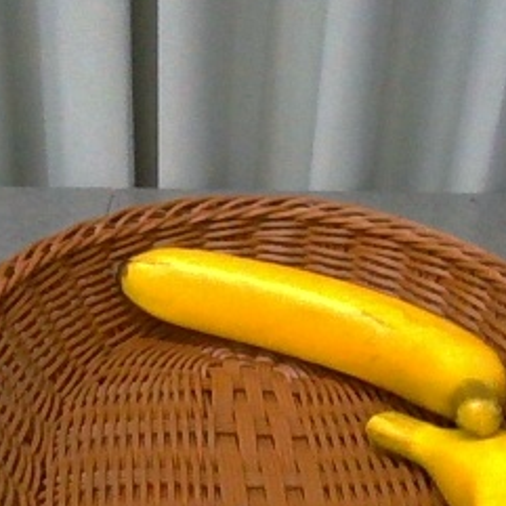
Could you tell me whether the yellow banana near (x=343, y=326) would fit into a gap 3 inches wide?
Yes.
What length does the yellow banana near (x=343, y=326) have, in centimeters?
Around 17.5 centimeters long.
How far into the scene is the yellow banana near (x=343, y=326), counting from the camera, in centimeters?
Roughly 36.7 centimeters from the viewpoint.
